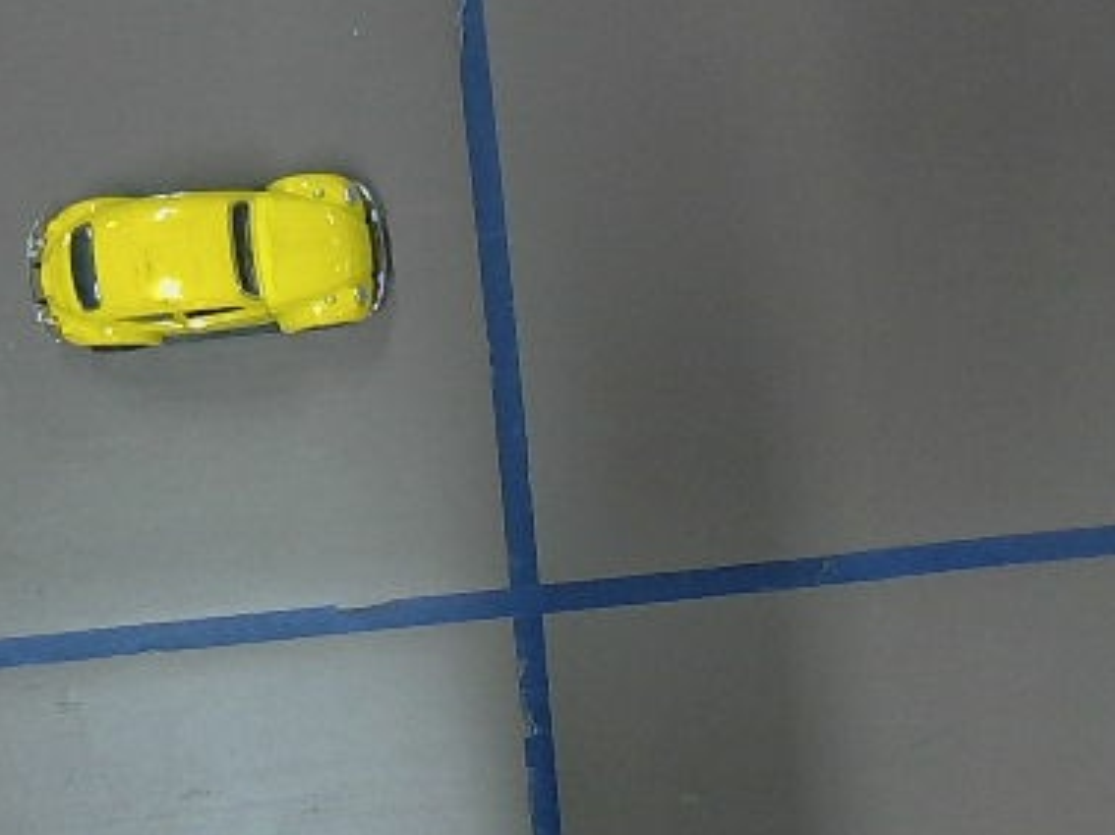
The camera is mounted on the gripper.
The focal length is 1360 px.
Check whether the yellow beetle car at 131,269 measures more than 2 cm from side to side.
Answer:
yes
Work out how long the yellow beetle car at 131,269 is. Reply in plain English.
Answer:
Judging from the image, the yellow beetle car at 131,269 is about 11.5 cm long.
What distance separates the yellow beetle car at 131,269 from the camera? Reply in plain English.
Answer:
The picture puts the yellow beetle car at 131,269 at a depth of 42.3 cm.
